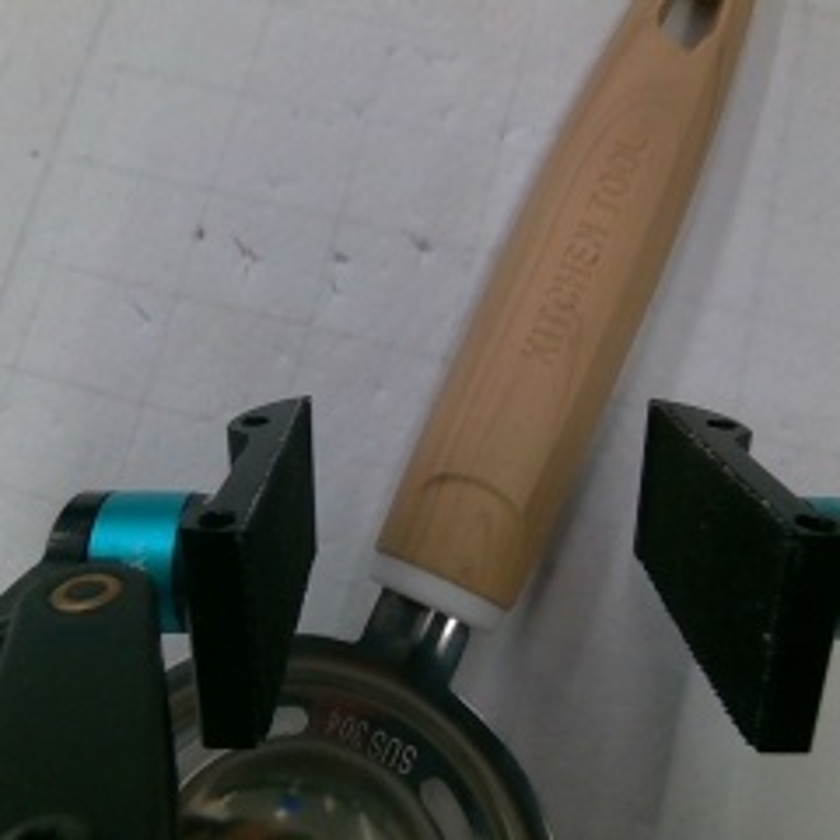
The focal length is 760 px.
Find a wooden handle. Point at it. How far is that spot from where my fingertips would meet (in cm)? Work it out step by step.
Where the fingertips would meet: at (475, 463), depth ~ 11.2 cm
Wooden handle: at (551, 327), depth ~ 10.7 cm
Ahead = object depth - fingertip depth = 10.7 - 11.2 = -0.5 cm
Right of the fingertips ~ 1.0 cm
Down from the fingertips ~ -1.9 cm
Distance = sqrt(ahead**2 + right**2 + down**2) = sqrt((-0.5)**2 + 1.0**2 + (-1.9)**2) = 2.2 cm
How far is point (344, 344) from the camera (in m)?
0.127
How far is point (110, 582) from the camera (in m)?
0.067
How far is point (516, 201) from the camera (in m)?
0.130
